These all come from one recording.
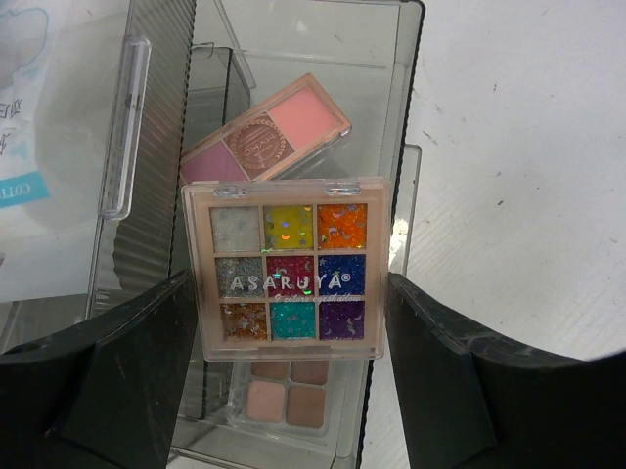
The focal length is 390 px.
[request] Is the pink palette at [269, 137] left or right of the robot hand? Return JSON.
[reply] {"answer": "left"}
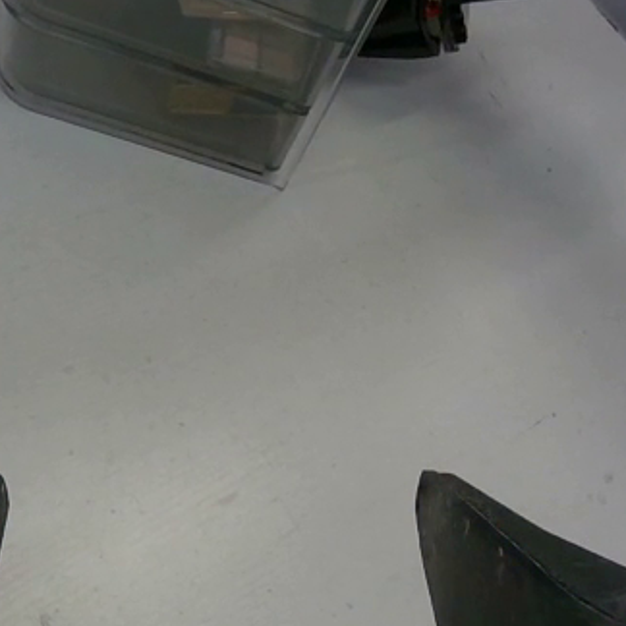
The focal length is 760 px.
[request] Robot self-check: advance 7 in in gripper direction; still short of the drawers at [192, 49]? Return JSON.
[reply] {"answer": true}
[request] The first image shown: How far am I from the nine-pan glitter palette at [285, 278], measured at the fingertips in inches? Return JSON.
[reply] {"answer_in": 0.2}
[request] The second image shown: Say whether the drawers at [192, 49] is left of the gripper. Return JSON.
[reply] {"answer": true}
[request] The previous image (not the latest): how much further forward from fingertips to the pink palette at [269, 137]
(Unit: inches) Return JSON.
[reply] {"answer_in": 4.4}
